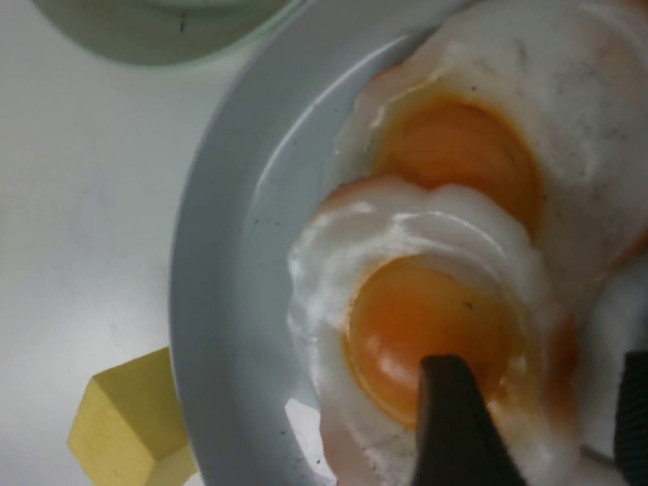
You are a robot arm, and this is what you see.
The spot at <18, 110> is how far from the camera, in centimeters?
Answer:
28.4
